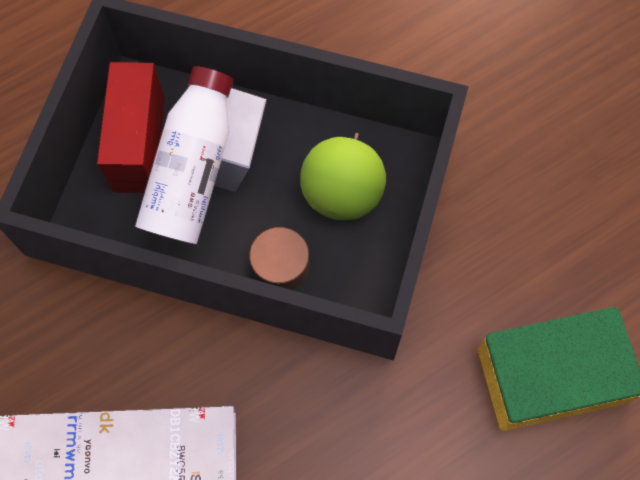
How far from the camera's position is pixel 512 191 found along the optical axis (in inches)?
28.36

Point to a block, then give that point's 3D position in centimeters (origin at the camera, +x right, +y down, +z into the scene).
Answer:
(131, 126), at (-14.3, -8.6, 67.9)

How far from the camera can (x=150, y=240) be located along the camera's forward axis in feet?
2.31

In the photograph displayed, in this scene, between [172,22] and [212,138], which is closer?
[212,138]

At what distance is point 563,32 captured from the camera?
0.77m

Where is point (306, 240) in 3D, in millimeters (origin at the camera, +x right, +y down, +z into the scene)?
(-11, 0, 703)

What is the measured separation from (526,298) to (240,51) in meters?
0.29

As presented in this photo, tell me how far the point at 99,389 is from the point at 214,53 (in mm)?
277

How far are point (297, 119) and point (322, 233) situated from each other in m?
0.10

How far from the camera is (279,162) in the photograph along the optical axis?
72.7 centimetres

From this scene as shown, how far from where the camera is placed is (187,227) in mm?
616

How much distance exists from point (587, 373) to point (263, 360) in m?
0.23

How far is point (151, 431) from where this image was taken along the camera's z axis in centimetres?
63.6

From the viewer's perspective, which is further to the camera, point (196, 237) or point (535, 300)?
point (535, 300)

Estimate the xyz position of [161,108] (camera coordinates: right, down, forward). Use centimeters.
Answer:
(-13.1, -10.8, 73.5)

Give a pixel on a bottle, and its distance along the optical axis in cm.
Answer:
(188, 158), 61.1 cm

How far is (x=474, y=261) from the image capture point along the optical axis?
69.9cm

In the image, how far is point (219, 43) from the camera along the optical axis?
2.287 ft

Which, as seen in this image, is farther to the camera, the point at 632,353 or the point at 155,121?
the point at 155,121
